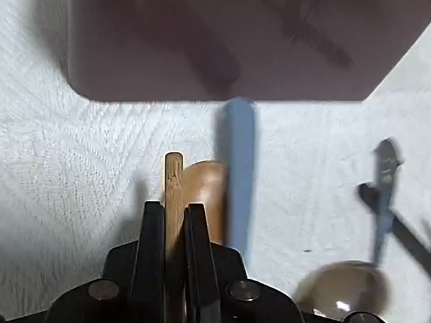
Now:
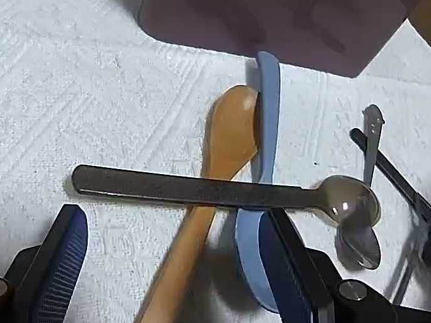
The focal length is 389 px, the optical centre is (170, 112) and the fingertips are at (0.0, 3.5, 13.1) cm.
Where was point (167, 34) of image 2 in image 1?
[105, 90]
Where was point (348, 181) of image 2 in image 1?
[348, 269]
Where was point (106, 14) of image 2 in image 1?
[27, 72]
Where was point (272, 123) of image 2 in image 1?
[241, 213]
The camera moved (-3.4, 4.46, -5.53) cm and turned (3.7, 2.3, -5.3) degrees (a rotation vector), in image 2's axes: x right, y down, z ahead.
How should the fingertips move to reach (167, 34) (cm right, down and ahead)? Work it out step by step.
Match in image 1: (105, 90)
Lens distortion: small
Without the rotation = (105, 90) rotated by (-3.7, -2.3, 5.3) degrees = (90, 108)
Parallax in x = 90 - 167 = -77 px
Pixels from centre = 90 - 170 = -80 px
Depth = (focal length · move right - pixels from centre · move ahead) / parallax = (389 · (-3.4) - (-80) · (-5.53)) / (-77) = (-1322.6 - 442.4) / (-77) = -1765 / (-77) = 22.9 cm
Right of the camera = (x - centre x) · depth / focal length = (167 - 170) · 22.9 / 389 = -0.2 cm
Down from the camera = (y - centre y) · depth / focal length = (34 - 112) · 22.9 / 389 = -4.6 cm
From the fingertips = (right, down, depth) - fingertips = (-0.2, -4.6, 22.9) - (0.0, 3.5, 13.1) = (-0.2, -8.1, 9.8) cm
Between the fingers? no
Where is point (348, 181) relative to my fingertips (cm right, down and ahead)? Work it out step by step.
Match in image 1: (348, 269)
Lens distortion: too large to triangulate
Depth by eye ≈ 19.2 cm
Right of the camera ≈ 9.5 cm
Down from the camera ≈ 3.7 cm
From the fingertips = (right, down, depth) - fingertips = (9.5, 3.7, 19.2) - (0.0, 3.5, 13.1) = (9.5, 0.2, 6.1) cm
Between the fingers? no
